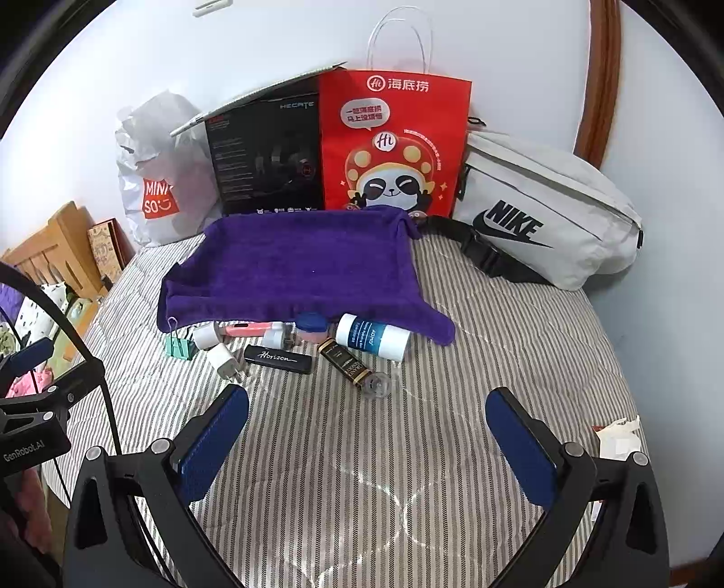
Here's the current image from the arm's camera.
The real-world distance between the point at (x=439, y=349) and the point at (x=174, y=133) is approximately 50 centimetres.
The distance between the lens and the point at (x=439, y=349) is 31 centimetres.
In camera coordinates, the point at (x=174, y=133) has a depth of 29 centimetres.
